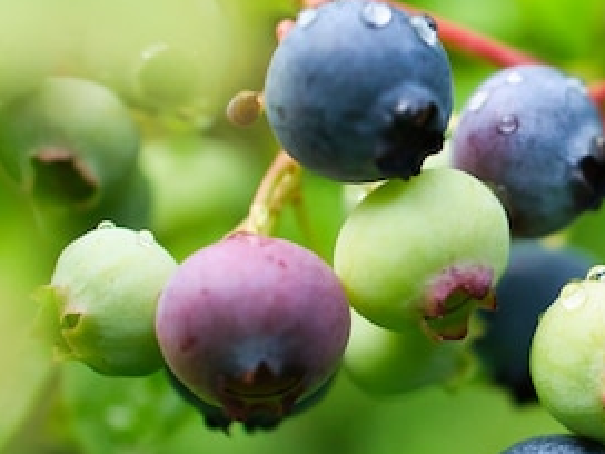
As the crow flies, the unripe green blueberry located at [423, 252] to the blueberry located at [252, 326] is 0.013 m.
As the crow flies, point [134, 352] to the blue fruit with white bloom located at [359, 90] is 0.025 m.
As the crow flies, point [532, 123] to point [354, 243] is 0.017 m.
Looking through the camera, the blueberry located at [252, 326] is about 0.142 m away.
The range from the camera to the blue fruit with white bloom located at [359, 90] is 0.145 m.
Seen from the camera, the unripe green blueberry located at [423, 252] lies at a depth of 0.147 m.
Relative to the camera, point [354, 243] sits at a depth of 0.150 m.
